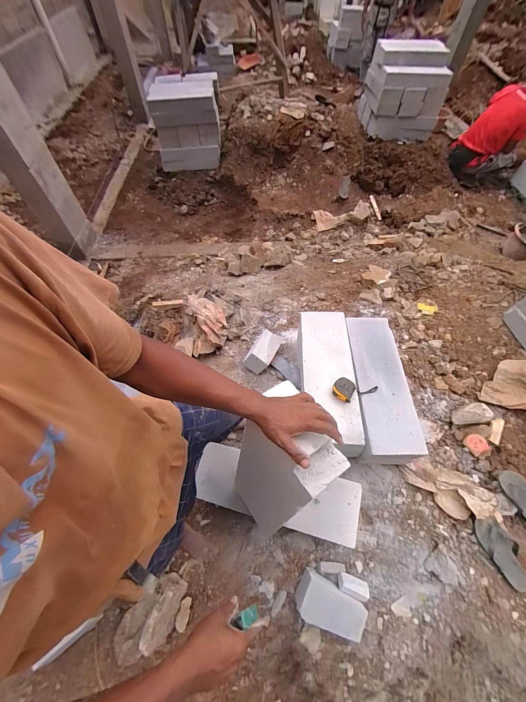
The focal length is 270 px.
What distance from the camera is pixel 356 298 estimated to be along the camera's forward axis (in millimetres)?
1803

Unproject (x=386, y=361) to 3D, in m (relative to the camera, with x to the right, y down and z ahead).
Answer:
(0.533, 0.044, 1.177)

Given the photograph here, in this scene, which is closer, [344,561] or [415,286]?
[344,561]

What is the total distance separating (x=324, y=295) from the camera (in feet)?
6.112

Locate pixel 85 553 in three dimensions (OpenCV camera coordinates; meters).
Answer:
(-0.186, 0.212, 0.284)

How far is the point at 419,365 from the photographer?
4.890 feet

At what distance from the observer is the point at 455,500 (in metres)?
1.108

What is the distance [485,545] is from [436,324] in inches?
43.98

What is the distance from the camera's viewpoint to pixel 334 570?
1019 mm

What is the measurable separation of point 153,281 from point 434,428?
2.316 metres

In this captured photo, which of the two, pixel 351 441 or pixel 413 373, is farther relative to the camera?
pixel 413 373

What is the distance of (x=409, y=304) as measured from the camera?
1747mm

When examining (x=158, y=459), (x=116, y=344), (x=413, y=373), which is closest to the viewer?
(x=116, y=344)

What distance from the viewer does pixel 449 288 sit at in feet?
6.253

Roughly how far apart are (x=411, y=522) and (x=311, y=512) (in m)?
0.457

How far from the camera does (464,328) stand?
1.664 metres

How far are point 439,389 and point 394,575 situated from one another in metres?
0.877

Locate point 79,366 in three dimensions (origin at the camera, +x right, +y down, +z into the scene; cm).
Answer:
(-17.4, 1.5, 25.8)

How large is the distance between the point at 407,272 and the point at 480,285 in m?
0.501

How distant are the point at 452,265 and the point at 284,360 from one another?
162.7cm

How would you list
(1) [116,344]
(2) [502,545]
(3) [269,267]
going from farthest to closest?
(3) [269,267] → (2) [502,545] → (1) [116,344]

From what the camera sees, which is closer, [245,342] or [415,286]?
[245,342]

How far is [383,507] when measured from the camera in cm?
111.0
